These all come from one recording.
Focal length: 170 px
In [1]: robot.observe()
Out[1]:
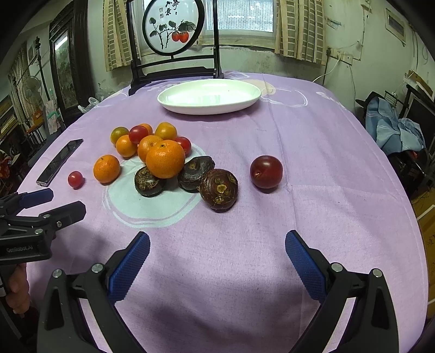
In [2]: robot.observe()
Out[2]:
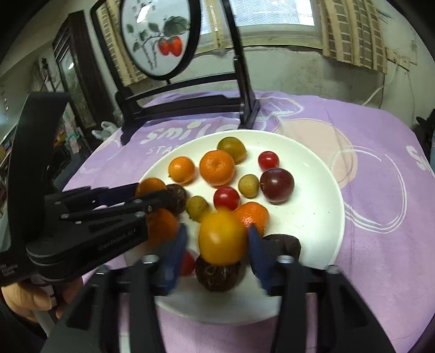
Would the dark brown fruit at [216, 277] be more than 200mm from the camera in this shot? No
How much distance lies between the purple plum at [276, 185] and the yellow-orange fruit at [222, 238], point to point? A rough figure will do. Approximately 94mm
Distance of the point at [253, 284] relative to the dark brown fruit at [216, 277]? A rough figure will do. Approximately 37mm
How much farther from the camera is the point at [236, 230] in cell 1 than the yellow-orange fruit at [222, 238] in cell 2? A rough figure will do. 61mm
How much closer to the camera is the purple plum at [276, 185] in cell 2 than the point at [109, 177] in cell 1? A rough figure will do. 35mm
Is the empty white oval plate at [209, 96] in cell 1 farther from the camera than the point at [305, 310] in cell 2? Yes
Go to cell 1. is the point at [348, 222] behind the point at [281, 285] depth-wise Yes
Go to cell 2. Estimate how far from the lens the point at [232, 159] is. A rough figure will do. Approximately 205mm
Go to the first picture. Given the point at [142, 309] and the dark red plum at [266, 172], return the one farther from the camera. The dark red plum at [266, 172]
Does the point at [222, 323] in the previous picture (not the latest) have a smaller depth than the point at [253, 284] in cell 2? Yes
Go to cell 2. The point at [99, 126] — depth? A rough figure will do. Approximately 1165mm
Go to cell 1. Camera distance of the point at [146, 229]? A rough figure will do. Approximately 163mm
